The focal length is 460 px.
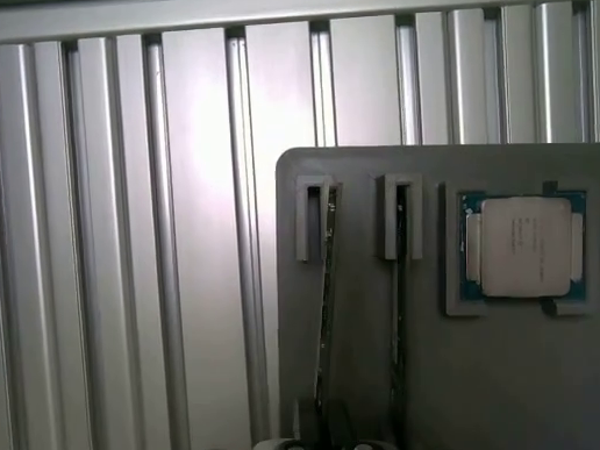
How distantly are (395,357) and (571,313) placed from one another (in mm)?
76

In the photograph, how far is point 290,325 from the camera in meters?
0.205

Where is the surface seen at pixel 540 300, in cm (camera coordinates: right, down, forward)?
(10.6, 3.4, 20.4)

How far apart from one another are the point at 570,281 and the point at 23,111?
25.9 centimetres

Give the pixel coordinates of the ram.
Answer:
(326, 306)

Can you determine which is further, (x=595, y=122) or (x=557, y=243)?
(x=595, y=122)

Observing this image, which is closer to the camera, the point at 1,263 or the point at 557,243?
the point at 557,243

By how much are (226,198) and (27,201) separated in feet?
0.318

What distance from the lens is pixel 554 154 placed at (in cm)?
20.5

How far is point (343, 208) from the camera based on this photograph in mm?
204

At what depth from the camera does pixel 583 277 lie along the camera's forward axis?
0.641ft

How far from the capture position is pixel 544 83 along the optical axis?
21.4cm

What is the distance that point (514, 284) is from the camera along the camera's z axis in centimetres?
19.2

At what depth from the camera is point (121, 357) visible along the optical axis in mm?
217

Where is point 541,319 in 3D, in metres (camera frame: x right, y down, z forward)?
(0.107, 0.042, 0.204)

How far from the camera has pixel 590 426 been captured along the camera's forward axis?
20.4cm

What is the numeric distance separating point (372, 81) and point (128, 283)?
0.150 meters

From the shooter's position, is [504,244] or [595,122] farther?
[595,122]
